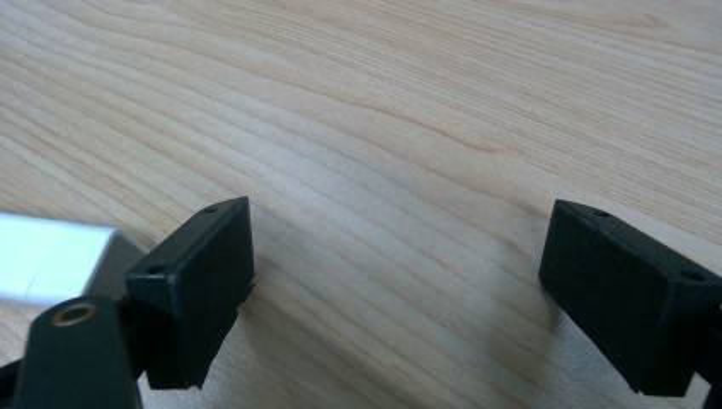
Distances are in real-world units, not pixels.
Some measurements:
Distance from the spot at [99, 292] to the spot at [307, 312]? 48 millimetres
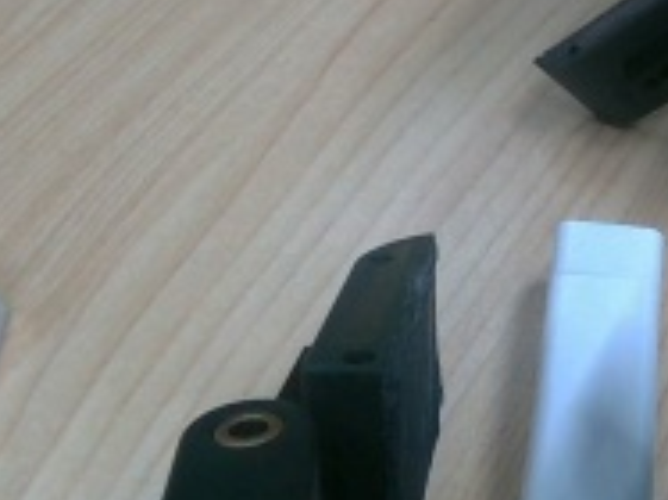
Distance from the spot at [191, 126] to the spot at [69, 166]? 28 millimetres
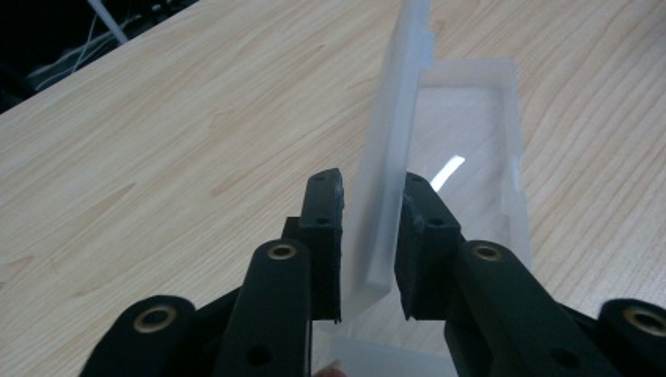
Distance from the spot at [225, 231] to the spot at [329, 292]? 129 millimetres
